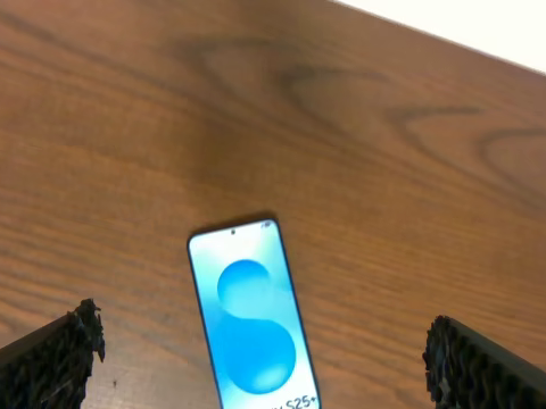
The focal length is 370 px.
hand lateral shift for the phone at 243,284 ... left: 0.014 meters
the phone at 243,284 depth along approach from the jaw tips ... 0.162 meters
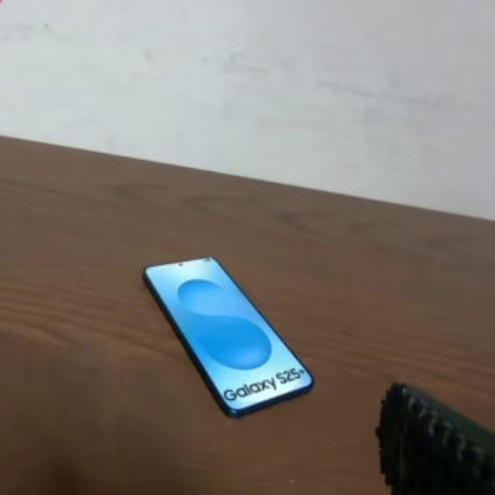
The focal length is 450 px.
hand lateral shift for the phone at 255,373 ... right: 0.051 meters
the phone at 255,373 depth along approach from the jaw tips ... 0.173 meters
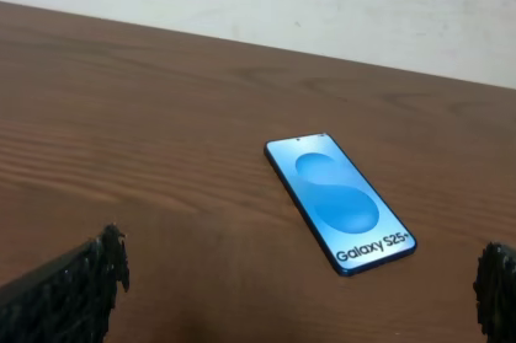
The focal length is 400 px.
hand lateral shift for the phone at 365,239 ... right: 0.051 meters
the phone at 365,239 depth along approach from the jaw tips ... 0.170 meters
